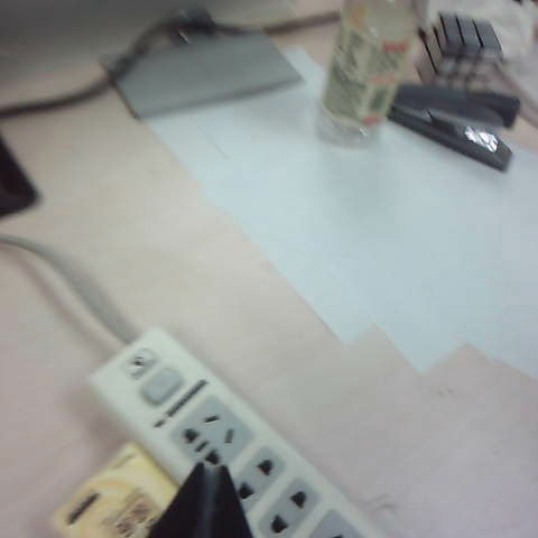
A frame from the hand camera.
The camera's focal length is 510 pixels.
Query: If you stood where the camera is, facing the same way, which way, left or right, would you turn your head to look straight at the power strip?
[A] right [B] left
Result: B
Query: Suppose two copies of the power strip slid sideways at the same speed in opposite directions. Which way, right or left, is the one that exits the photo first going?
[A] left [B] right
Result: A
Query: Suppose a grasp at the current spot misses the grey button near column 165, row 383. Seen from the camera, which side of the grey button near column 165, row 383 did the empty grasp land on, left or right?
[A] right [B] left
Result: A
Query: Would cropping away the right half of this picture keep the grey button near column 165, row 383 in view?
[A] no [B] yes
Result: B
